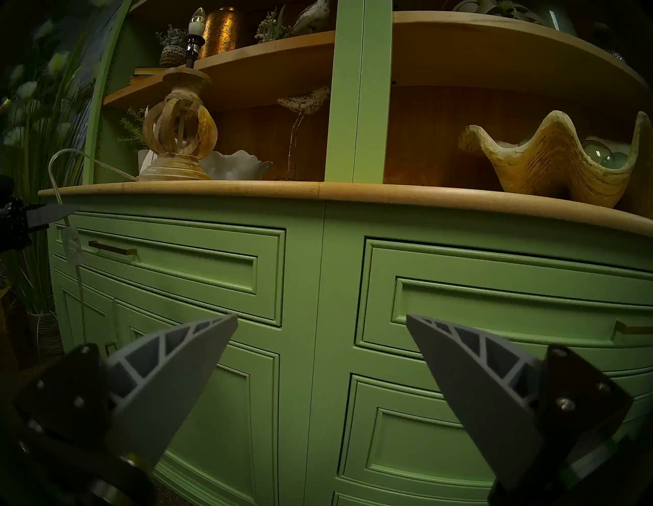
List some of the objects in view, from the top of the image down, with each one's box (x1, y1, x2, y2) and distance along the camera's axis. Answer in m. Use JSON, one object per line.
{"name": "bird figurine", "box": [290, 0, 330, 36], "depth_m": 0.541}
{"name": "small potted plant", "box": [255, 5, 290, 44], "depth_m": 0.575}
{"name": "gold metal vase", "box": [199, 7, 245, 58], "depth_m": 0.609}
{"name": "small potted plant", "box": [156, 24, 187, 67], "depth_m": 0.665}
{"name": "woven basket", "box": [160, 45, 186, 67], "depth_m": 0.665}
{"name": "wooden table lamp", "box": [137, 67, 218, 181], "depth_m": 0.424}
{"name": "bird figurine", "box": [278, 86, 330, 180], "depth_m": 0.549}
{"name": "small potted plant", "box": [118, 107, 153, 173], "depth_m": 0.696}
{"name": "green wooden cabinet", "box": [69, 196, 653, 506], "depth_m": 0.332}

